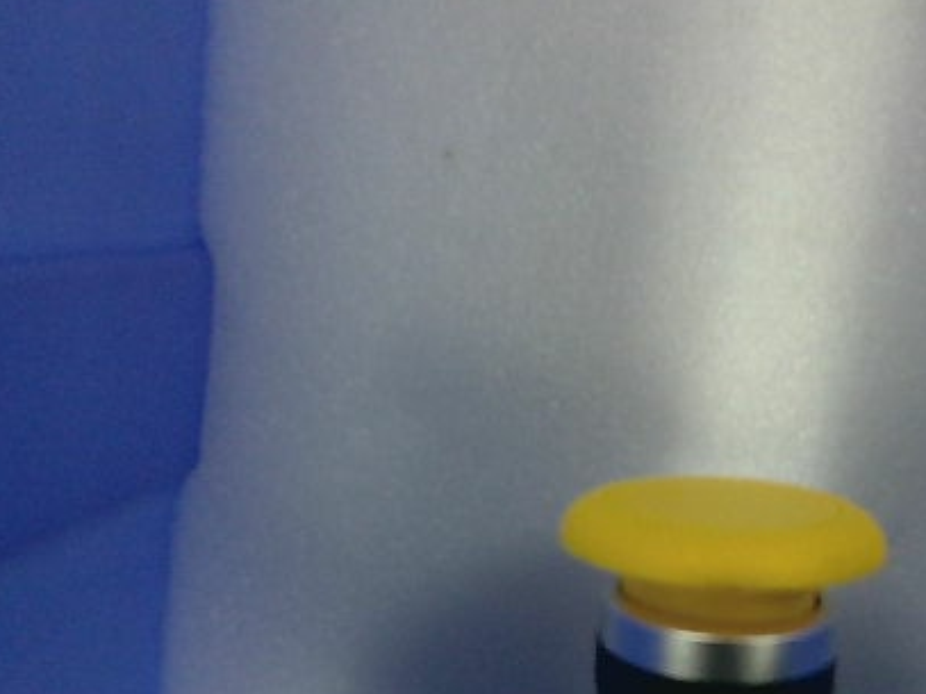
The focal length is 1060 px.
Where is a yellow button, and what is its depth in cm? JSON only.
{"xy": [708, 551], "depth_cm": 13.2}
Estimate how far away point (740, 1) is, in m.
0.146
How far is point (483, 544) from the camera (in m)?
0.163
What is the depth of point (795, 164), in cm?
15.1
